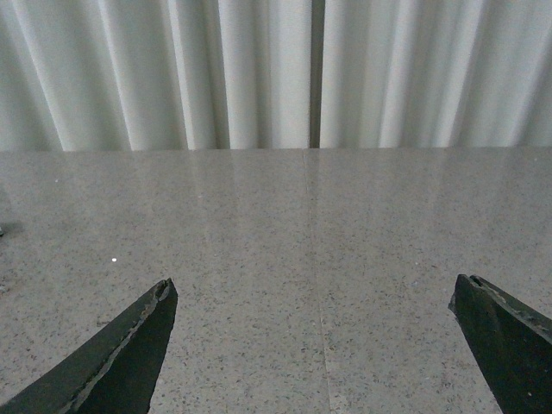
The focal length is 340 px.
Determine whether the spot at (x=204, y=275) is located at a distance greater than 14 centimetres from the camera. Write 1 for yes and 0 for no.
1
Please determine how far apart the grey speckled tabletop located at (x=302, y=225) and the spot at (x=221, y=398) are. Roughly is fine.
approximately 23 centimetres
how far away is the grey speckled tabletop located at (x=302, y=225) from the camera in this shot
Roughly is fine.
approximately 43 centimetres
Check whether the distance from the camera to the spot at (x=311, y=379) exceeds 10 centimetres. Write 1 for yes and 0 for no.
1
